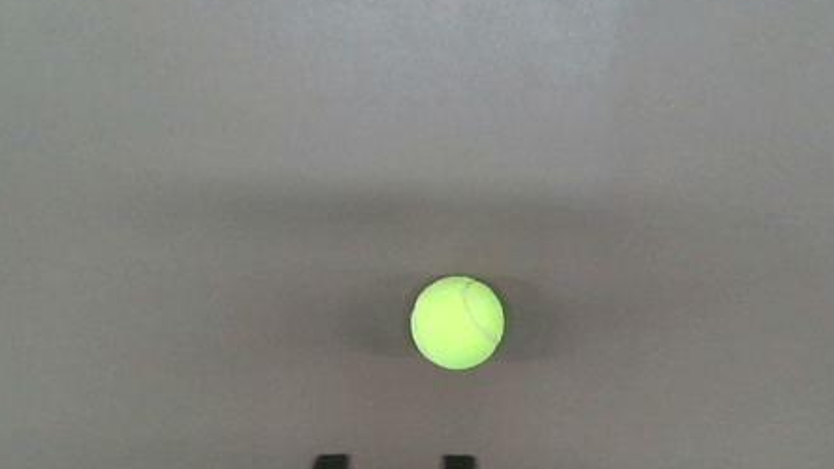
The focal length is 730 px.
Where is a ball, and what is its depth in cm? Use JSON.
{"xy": [456, 311], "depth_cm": 47.1}
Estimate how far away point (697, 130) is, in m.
0.52
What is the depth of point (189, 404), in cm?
56.5
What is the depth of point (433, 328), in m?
0.47
